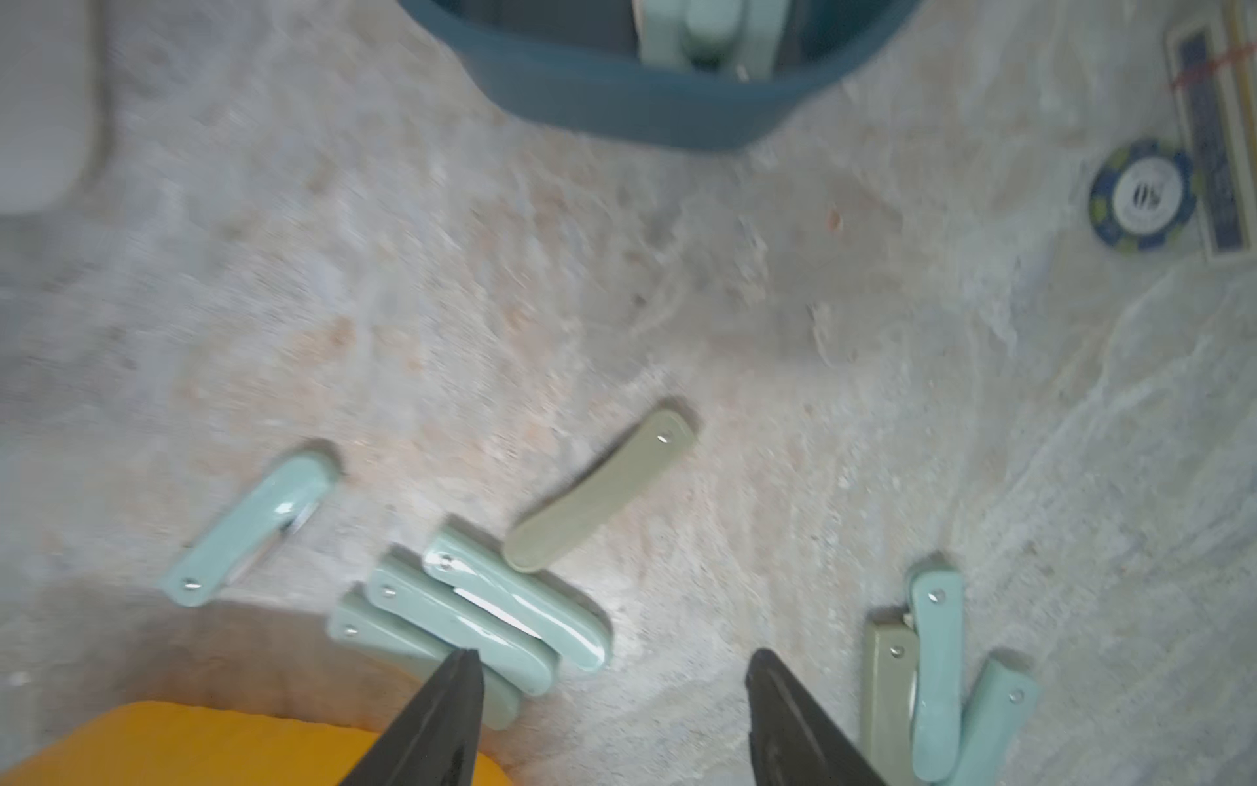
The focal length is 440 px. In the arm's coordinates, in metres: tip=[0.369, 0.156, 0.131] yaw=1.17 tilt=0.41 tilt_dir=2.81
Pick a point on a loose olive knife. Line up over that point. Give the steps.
Loose olive knife: at (601, 494)
Going straight down, the gripper lands at: (621, 511)
Offset right in the image: about -0.010 m
Offset up in the image: about 0.008 m
Image right, in the arm's axes = (cos(yaw), sin(yaw)) = (cos(1.17), sin(1.17)) = (0.390, 0.921)
Image up, in the arm's axes = (-sin(yaw), cos(yaw)) = (-0.921, 0.390)
Move = offset right * image right + offset up * image up = -0.010 * (0.390, 0.921) + 0.008 * (-0.921, 0.390) = (-0.011, -0.006) m
Goal = tip + move = (0.369, 0.156) + (-0.011, -0.006) = (0.358, 0.150) m
Distance to move = sqrt((-0.011)^2 + (-0.006)^2) = 0.013 m
Already lined up (within 0.02 m)? 0.013 < 0.02, so yes
